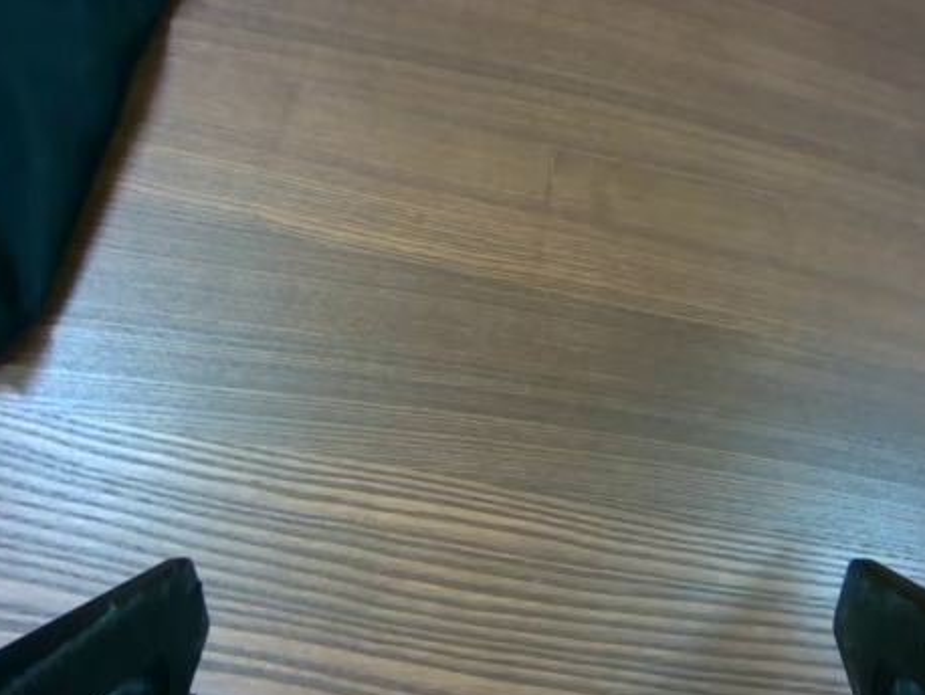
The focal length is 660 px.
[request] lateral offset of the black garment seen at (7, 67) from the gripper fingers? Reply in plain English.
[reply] For the black garment seen at (7, 67): 264 mm to the left.
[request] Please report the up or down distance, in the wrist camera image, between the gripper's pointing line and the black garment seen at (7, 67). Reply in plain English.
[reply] Approximately 61 mm up.
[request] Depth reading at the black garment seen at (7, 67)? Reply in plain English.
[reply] Somewhere near 329 mm.
